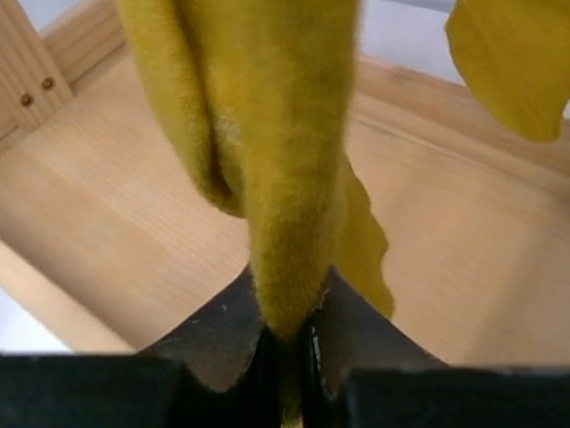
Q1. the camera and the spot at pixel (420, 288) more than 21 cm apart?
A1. Yep

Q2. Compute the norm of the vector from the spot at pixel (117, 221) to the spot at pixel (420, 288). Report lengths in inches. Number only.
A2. 7.8

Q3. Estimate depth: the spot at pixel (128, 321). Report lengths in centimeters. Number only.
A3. 35.9

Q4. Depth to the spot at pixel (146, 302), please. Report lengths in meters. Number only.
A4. 0.365

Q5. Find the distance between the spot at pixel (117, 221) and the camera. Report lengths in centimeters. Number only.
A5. 41.0

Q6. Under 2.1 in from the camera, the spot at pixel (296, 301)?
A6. Nope

